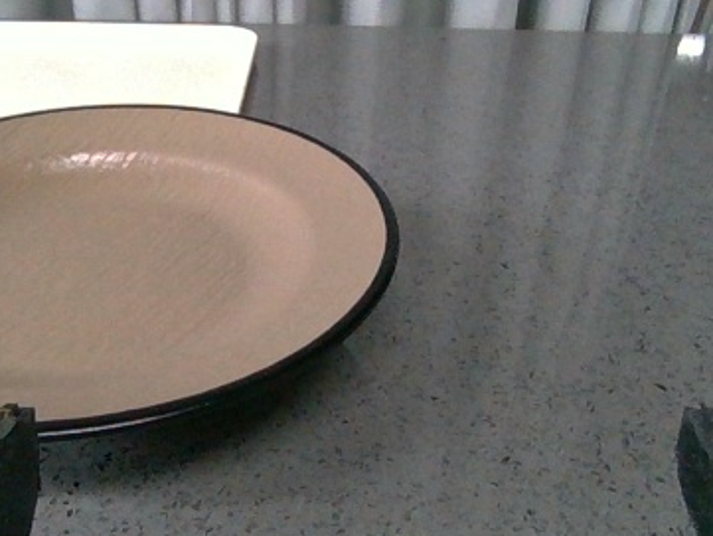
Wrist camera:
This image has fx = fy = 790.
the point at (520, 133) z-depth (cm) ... 50
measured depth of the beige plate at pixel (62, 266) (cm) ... 30
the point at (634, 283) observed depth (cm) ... 35
